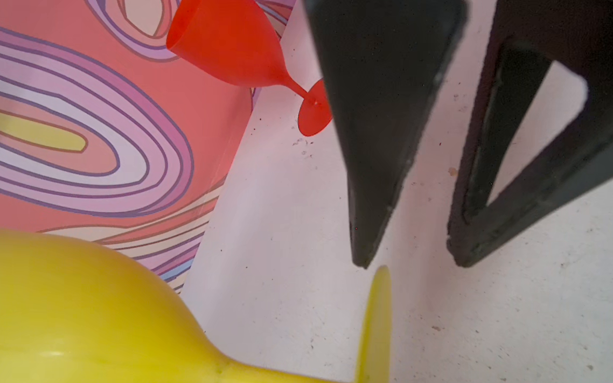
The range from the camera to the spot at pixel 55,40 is 48.8 centimeters.
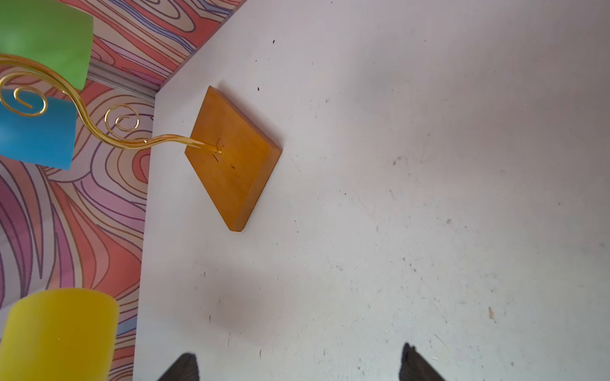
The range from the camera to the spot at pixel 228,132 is 39.8 centimeters.
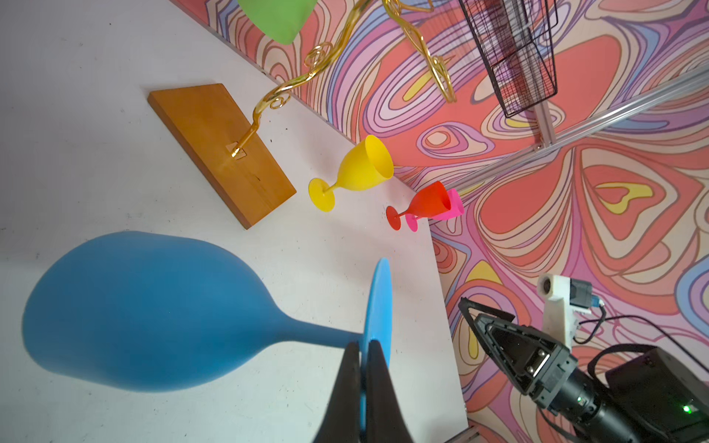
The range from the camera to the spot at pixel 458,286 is 88.9 centimeters.
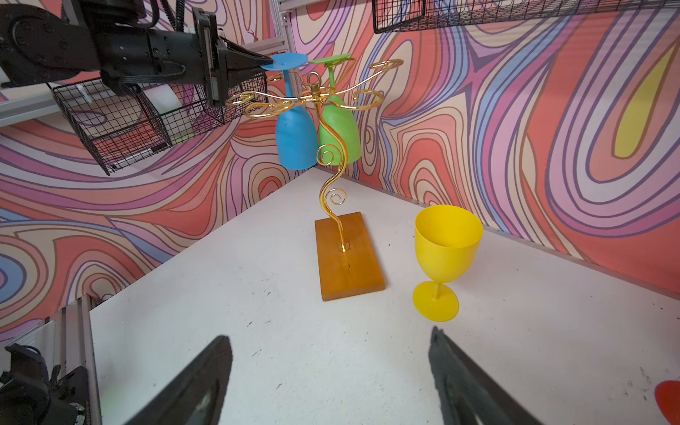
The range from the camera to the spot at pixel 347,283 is 45.4 centimeters.
